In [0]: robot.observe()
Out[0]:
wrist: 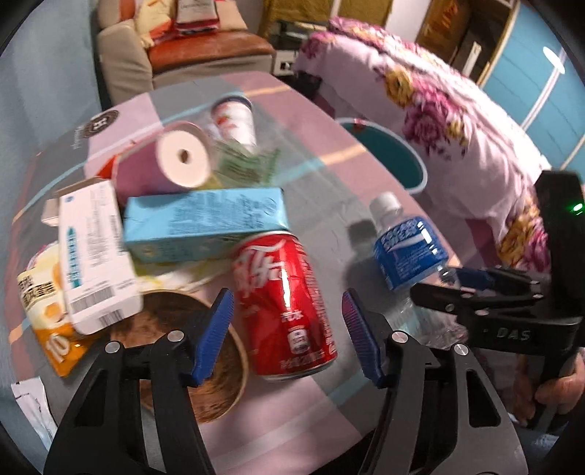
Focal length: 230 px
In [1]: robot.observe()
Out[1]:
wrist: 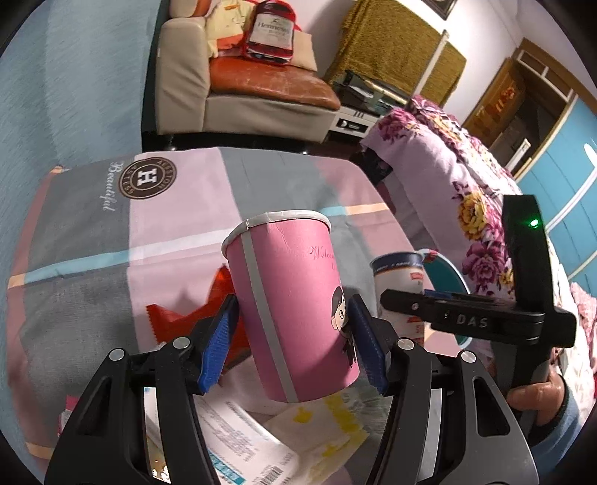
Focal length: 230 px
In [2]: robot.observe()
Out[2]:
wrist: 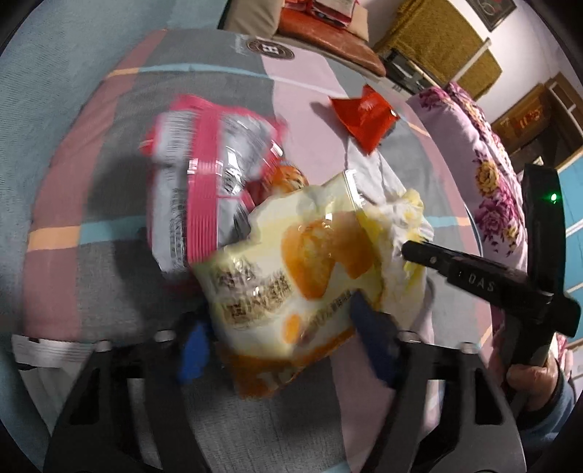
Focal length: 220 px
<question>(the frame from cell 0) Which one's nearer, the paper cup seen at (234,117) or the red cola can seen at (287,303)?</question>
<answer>red cola can</answer>
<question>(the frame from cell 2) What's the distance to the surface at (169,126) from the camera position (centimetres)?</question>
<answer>7.9</answer>
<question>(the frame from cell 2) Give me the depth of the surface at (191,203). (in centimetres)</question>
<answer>8.5</answer>
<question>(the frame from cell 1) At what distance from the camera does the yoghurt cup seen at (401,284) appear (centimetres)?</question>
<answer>18.9</answer>
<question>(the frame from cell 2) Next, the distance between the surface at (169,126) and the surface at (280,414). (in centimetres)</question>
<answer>16.8</answer>
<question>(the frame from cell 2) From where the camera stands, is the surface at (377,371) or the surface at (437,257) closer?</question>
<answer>surface at (377,371)</answer>
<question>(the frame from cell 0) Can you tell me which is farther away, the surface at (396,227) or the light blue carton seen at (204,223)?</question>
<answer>surface at (396,227)</answer>
